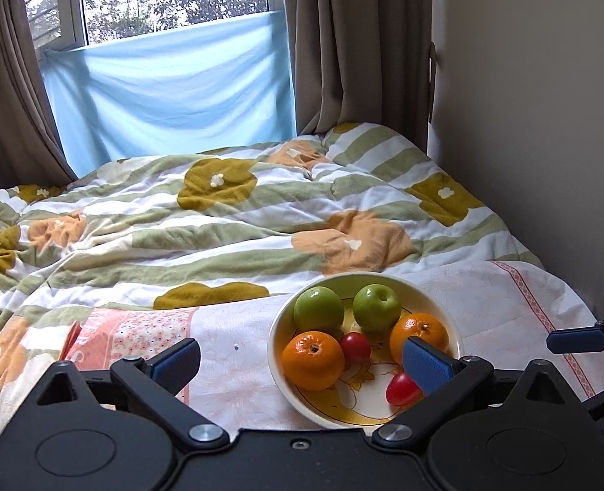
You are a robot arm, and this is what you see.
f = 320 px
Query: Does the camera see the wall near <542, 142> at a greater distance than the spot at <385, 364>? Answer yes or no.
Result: yes
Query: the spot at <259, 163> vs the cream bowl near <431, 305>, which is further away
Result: spot at <259, 163>
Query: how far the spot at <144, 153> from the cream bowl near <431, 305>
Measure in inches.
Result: 57.8
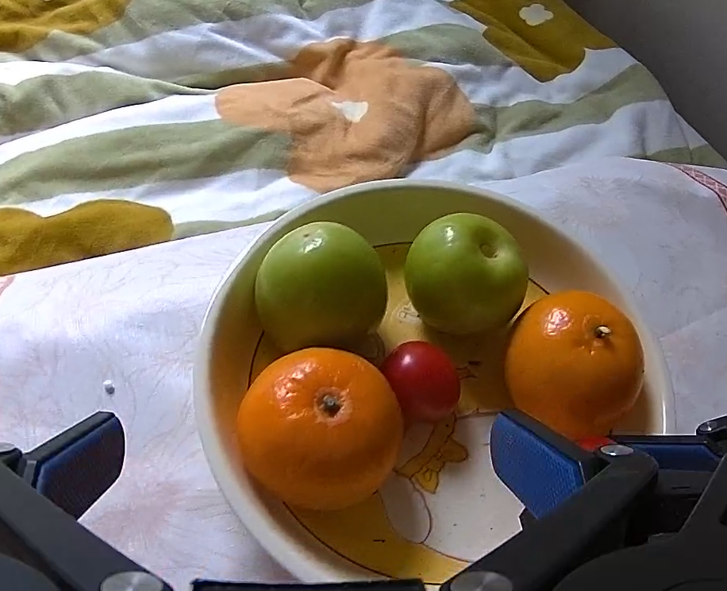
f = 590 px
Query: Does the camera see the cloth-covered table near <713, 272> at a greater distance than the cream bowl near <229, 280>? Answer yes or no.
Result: yes
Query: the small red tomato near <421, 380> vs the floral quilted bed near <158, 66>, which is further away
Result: floral quilted bed
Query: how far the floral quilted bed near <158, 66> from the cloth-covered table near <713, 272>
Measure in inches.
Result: 24.3
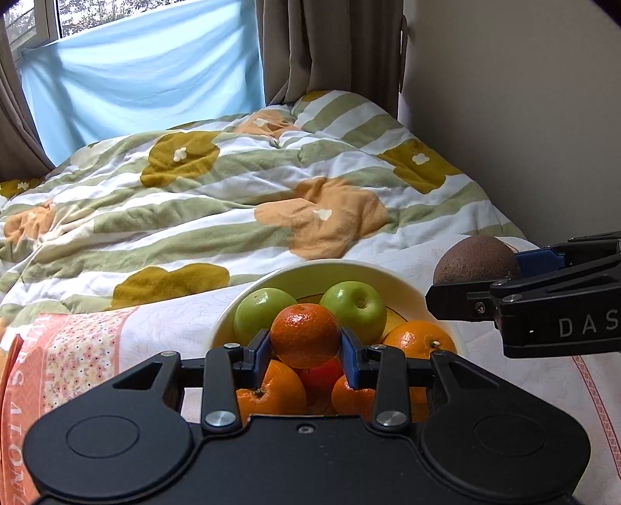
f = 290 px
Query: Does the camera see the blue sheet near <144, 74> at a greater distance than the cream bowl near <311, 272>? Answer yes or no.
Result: yes
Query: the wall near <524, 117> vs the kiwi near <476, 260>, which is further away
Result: wall
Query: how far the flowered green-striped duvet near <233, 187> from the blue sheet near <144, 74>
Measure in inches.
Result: 35.8
